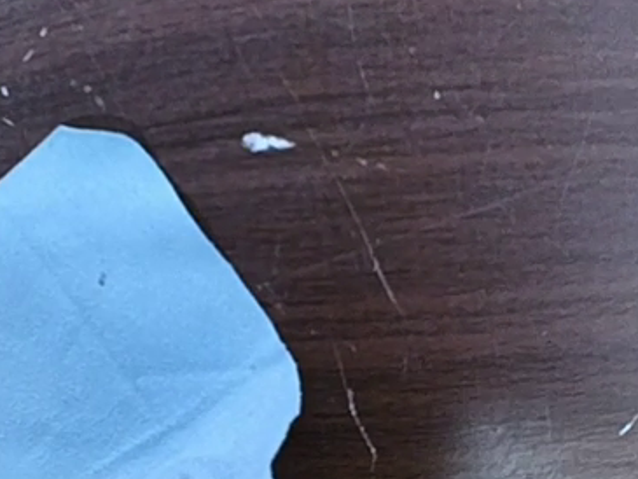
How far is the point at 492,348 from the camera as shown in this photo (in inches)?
4.34

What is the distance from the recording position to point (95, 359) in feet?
0.368

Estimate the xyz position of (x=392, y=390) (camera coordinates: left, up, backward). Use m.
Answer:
(-0.014, -0.029, -0.111)

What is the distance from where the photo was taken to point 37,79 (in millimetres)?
109

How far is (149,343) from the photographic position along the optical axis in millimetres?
112

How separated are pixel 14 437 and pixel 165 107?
0.079 metres

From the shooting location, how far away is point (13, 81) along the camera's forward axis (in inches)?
4.29

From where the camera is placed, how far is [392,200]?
0.357ft

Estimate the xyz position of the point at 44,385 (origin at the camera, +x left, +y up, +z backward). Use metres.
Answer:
(0.057, -0.031, -0.113)

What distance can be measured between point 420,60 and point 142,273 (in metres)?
0.067

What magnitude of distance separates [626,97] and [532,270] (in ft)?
0.131

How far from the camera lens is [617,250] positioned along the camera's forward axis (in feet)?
0.354

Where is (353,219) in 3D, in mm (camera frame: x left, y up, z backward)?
(-6, 4, -109)

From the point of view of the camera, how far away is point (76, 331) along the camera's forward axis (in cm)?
11.2

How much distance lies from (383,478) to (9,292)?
87 millimetres

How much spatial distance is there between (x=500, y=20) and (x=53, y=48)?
0.089 m

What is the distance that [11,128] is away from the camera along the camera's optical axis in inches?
4.32

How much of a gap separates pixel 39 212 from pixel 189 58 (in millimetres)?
43
